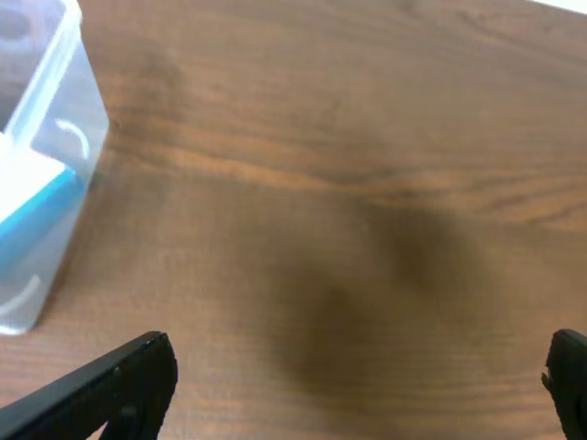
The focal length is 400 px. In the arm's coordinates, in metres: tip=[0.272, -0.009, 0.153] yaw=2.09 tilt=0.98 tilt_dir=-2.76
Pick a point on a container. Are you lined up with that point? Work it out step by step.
Container: at (37, 122)
Where the gripper would land if lowered vertically: (297, 416)
Gap right in the picture ~ -0.143 m
Gap up in the picture ~ 0.117 m
Picture right, in the arm's axes = (cos(yaw), sin(yaw)) = (cos(2.09), sin(2.09)) = (-0.496, 0.868)
Picture up, in the arm's axes = (-sin(yaw), cos(yaw)) = (-0.868, -0.496)
Move = gap right * picture right + gap up * picture up = -0.143 * (-0.496, 0.868) + 0.117 * (-0.868, -0.496) = (-0.031, -0.182) m
Goal = tip + move = (0.272, -0.009) + (-0.031, -0.182) = (0.241, -0.191) m
Distance to move = sqrt((-0.031)**2 + (-0.182)**2) = 0.185 m
Lined up (within 0.02 m)? 0.185 >= 0.02, so no
